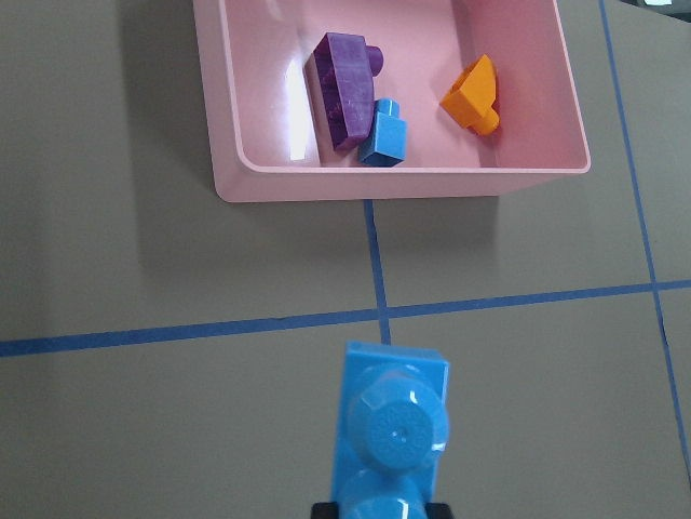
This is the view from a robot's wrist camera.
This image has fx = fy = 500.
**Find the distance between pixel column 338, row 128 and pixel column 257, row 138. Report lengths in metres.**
0.071m

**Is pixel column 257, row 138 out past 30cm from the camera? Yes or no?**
Yes

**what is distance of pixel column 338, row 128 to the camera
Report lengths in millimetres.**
436mm

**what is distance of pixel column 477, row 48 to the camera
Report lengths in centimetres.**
54.9cm

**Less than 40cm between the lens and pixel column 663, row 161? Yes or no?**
No

